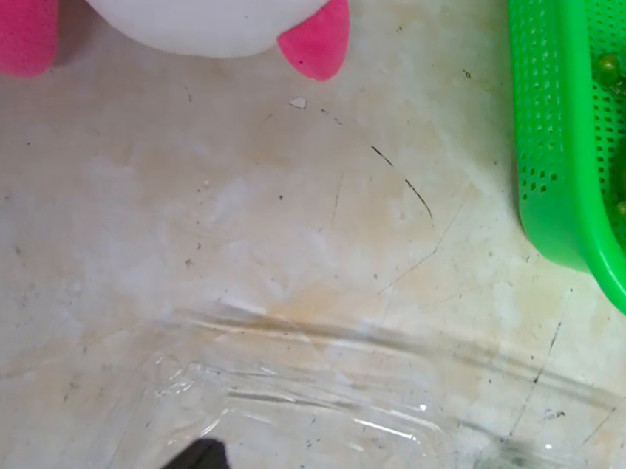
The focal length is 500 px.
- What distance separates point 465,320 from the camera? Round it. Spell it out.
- twenty-six centimetres
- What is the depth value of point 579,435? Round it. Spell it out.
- twenty-seven centimetres
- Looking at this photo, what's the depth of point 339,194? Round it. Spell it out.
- twenty-five centimetres
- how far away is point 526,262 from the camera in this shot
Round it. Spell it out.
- twenty-seven centimetres
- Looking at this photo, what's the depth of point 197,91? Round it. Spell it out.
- twenty-four centimetres
